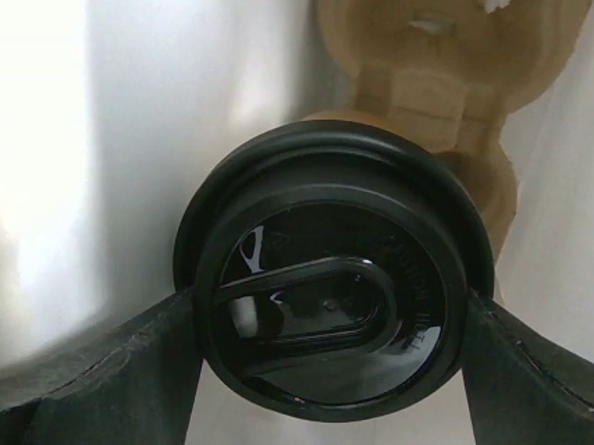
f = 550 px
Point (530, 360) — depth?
9 centimeters
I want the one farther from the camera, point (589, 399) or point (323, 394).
Point (323, 394)
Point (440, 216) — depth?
14 centimeters
